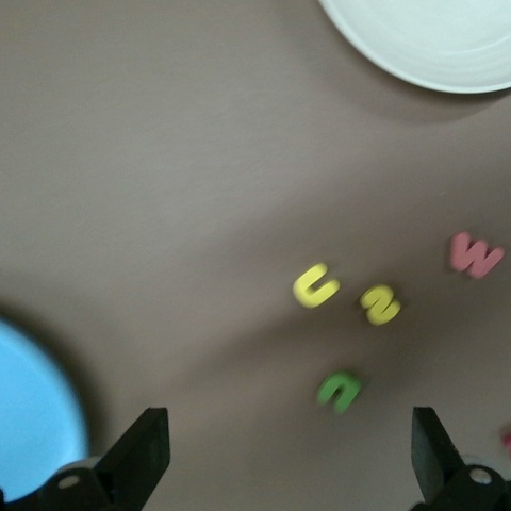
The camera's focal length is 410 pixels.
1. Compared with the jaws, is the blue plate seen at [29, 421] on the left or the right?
left
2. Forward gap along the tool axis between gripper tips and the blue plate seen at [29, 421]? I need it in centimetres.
10.4 centimetres
